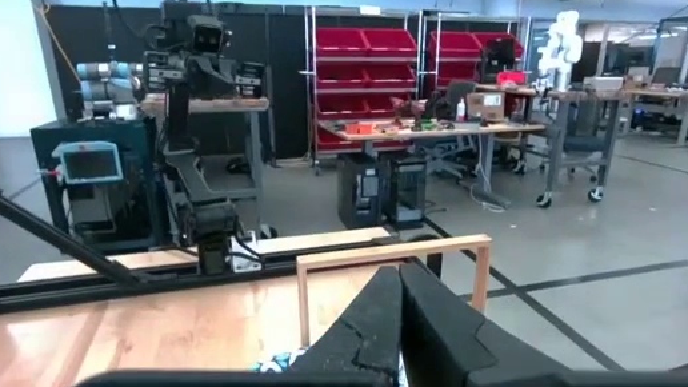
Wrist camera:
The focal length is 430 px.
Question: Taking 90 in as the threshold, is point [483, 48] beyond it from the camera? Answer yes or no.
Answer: yes

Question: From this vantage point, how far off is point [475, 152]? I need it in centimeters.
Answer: about 447.9 cm

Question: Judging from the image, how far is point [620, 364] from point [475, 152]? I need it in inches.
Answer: about 116.7 in

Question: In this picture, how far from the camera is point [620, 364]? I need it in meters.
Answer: about 1.752 m

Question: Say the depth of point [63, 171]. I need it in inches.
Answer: about 94.3 in

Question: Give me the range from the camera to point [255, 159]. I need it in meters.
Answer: about 3.195 m

